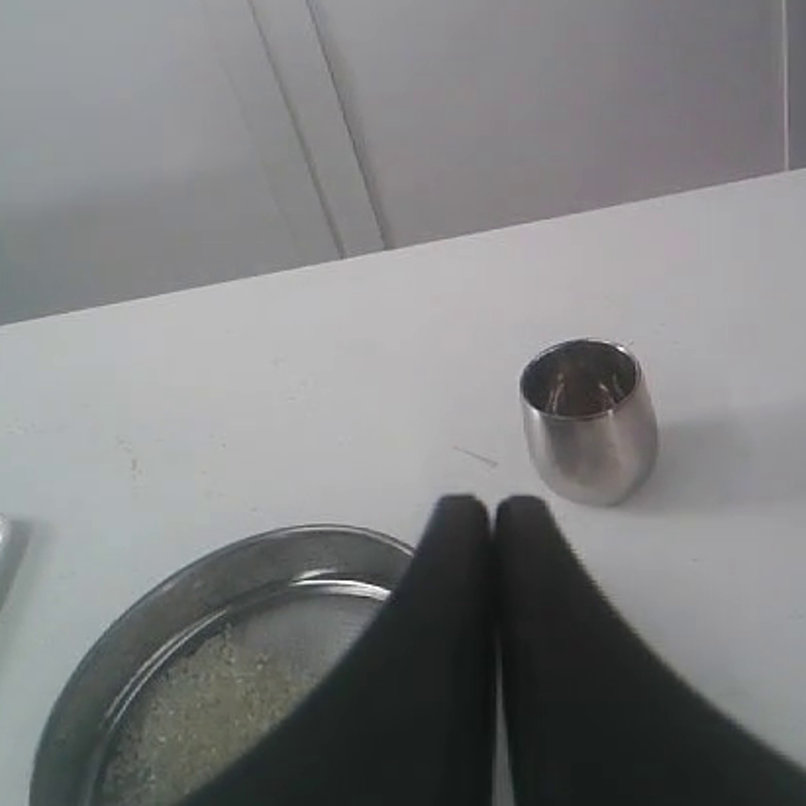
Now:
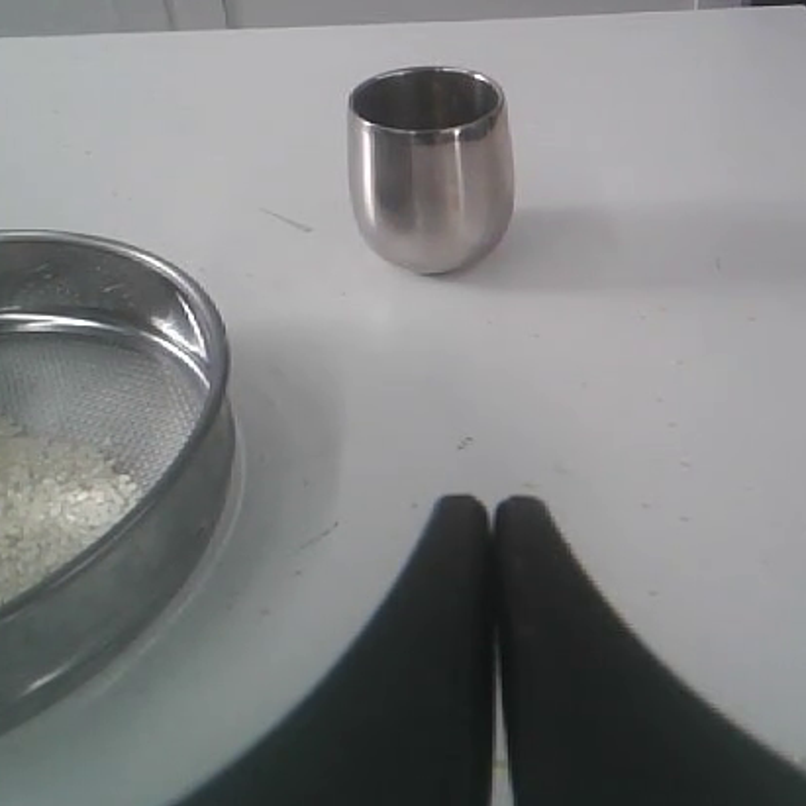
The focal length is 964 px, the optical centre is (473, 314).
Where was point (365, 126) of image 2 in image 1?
[539, 414]
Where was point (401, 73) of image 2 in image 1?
[555, 350]
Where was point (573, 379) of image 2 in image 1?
[732, 600]
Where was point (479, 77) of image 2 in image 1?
[618, 348]
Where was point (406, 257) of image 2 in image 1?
[581, 497]
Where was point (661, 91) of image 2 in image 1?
[767, 274]
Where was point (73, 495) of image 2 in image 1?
hidden
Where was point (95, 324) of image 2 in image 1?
[358, 584]
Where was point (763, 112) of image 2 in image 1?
out of view
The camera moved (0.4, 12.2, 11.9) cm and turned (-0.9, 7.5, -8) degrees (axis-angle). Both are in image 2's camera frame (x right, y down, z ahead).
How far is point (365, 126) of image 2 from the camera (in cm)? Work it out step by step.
Match in image 1: (539, 414)
Lens distortion: small
Without the rotation = (539, 414) rotated by (0.9, -7.5, 8) degrees = (400, 398)
Shift in y = 398 − 126 = 272 px
Pixels from centre = 398 − 314 = 84 px
Depth = (focal length × move down − pixels from centre × move ahead) / shift = (964 × 12.2 − 84 × 11.9) / 272 = (11760.8 − 999.6) / 272 = 10761.2 / 272 = 39.6 cm
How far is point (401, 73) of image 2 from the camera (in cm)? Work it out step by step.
Match in image 1: (555, 350)
Lens distortion: small
Without the rotation = (555, 350) rotated by (0.9, -7.5, 8) degrees = (424, 337)
Shift in y = 337 − 73 = 264 px
Pixels from centre = 337 − 314 = 23 px
Depth = (focal length × move down − pixels from centre × move ahead) / shift = (964 × 12.2 − 23 × 11.9) / 264 = (11760.8 − 273.7) / 264 = 11487.1 / 264 = 43.5 cm
